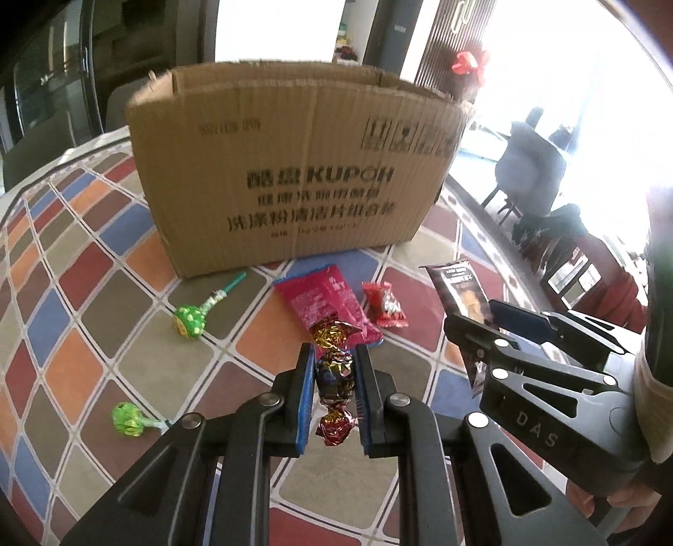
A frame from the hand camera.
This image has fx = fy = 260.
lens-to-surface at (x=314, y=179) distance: 6.2 in.
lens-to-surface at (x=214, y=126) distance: 4.1 in.
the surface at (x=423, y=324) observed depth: 8.5 in.
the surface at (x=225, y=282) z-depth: 8.1 in.
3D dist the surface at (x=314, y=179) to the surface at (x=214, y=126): 2.9 in.
